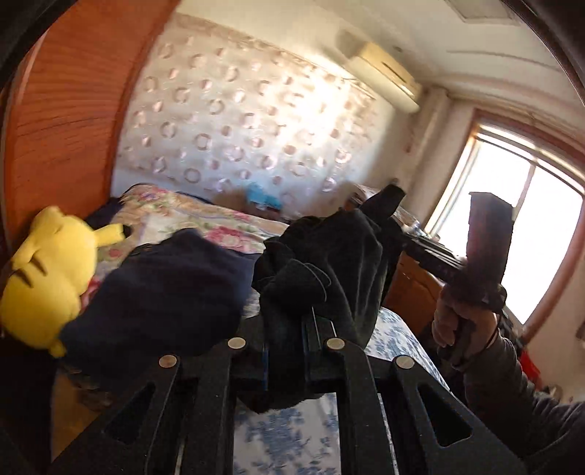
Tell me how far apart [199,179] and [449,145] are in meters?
2.50

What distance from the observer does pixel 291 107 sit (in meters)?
1.74

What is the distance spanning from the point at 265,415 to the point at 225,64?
2134mm

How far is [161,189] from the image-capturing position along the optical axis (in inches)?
46.43

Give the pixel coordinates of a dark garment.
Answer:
[329, 262]

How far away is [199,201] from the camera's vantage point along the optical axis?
4.329 feet

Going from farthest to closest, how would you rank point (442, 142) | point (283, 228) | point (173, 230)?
1. point (442, 142)
2. point (283, 228)
3. point (173, 230)

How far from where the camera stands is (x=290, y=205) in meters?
2.26

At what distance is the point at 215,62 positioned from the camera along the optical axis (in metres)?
1.34

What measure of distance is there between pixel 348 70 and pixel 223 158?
147.2 centimetres

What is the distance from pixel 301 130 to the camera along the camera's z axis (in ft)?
6.15

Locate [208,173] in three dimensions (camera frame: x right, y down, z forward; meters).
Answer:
(-0.713, -0.647, 1.886)

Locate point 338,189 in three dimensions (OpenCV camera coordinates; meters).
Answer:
(0.538, -0.585, 2.299)

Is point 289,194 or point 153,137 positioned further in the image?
point 289,194

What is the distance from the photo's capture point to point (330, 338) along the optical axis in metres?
0.08

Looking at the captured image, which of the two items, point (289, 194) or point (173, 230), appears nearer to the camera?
point (173, 230)

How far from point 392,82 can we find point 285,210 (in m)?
1.72

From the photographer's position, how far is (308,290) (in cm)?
9.7
